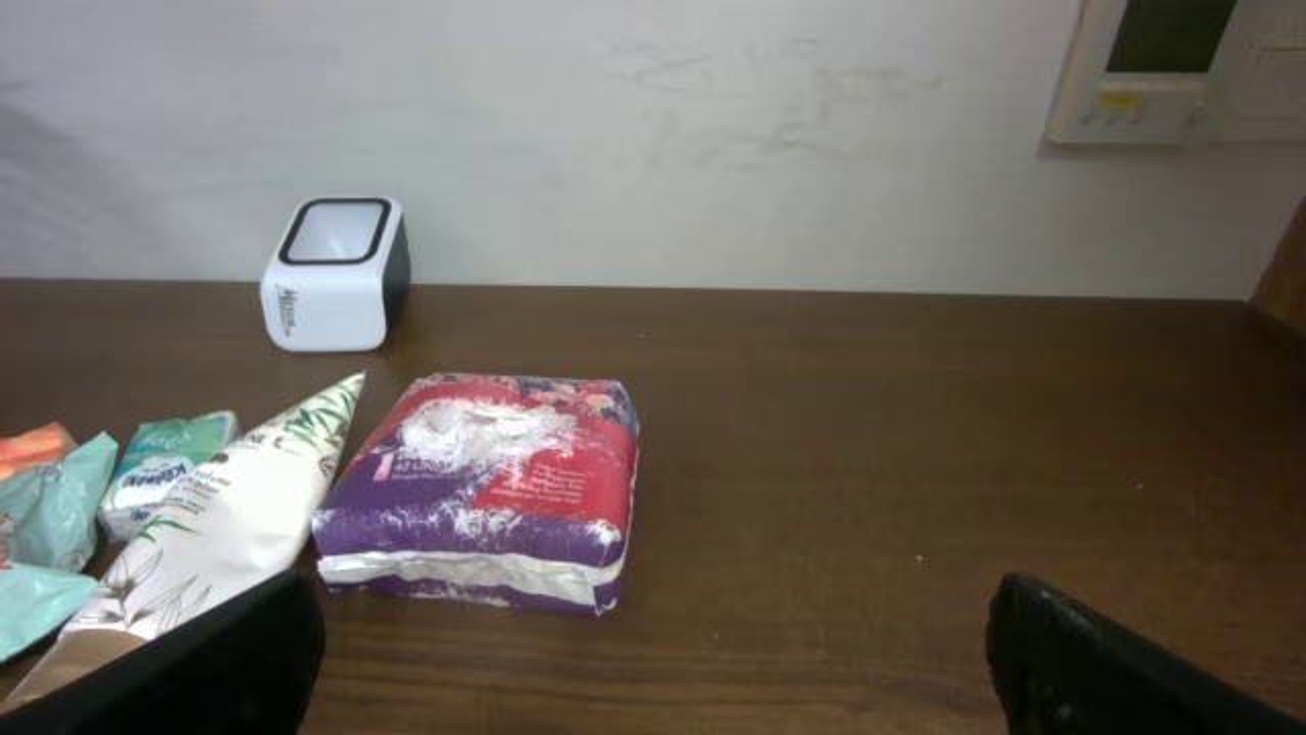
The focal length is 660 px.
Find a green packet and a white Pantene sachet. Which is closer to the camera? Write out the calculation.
Green packet: at (174, 446), depth ~ 35.5 cm
White Pantene sachet: at (225, 533), depth ~ 29.1 cm
Comparison: 29.1 < 35.5
Answer: white Pantene sachet
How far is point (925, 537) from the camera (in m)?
0.346
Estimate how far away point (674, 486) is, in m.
0.379
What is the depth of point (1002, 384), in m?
0.487
